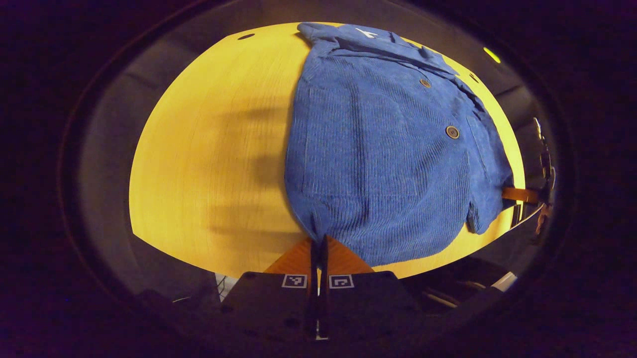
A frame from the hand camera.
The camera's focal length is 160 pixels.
how far pixel (229, 192) from pixel (394, 269)
Give it in inches. Roughly is fine. Just the number.
Answer:
8
I want to know how far pixel (349, 209) is from the camera. Give it in inches. Roughly is fine. Just the number.
Answer:
6
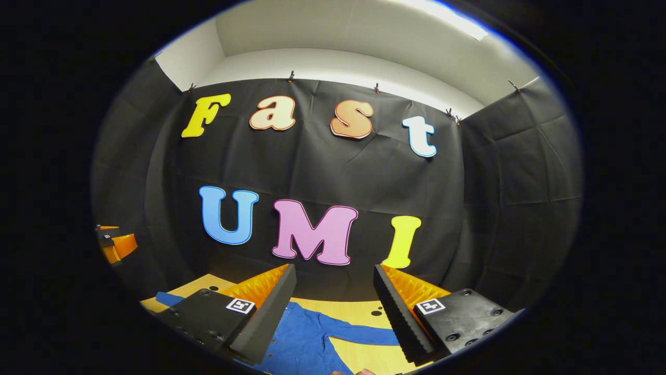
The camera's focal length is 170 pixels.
how far pixel (255, 85) from pixel (415, 87)
Give it in inches. Roughly is fine. Just the number.
Answer:
44
I want to know how far pixel (209, 187) is from the camera. Give it in inches. Roughly is fine. Just the number.
Answer:
25
